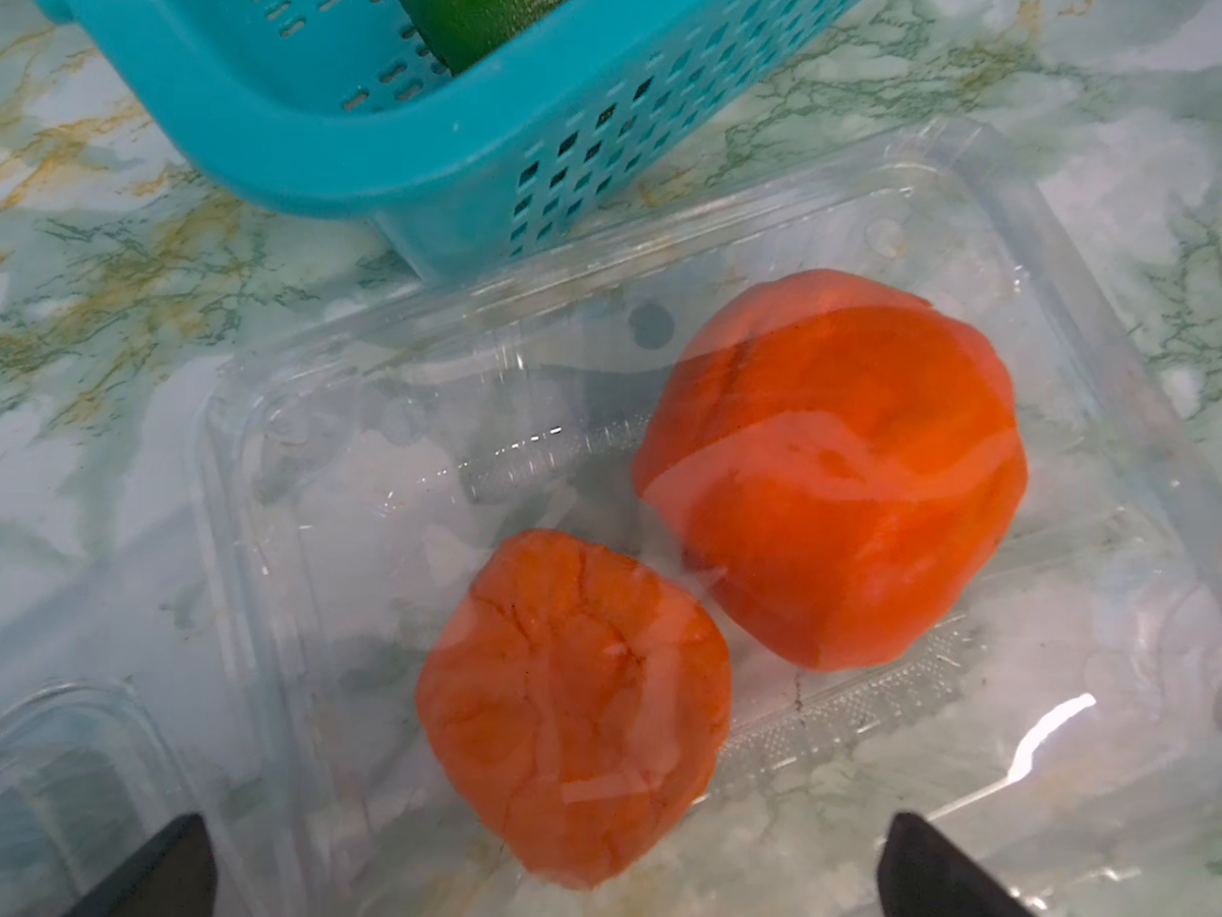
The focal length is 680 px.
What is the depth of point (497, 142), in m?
0.097
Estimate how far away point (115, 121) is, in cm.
22.4
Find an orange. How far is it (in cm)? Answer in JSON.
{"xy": [828, 464], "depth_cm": 12.3}
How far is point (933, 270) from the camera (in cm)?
20.7
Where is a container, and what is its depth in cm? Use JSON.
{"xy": [1086, 710], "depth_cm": 17.3}
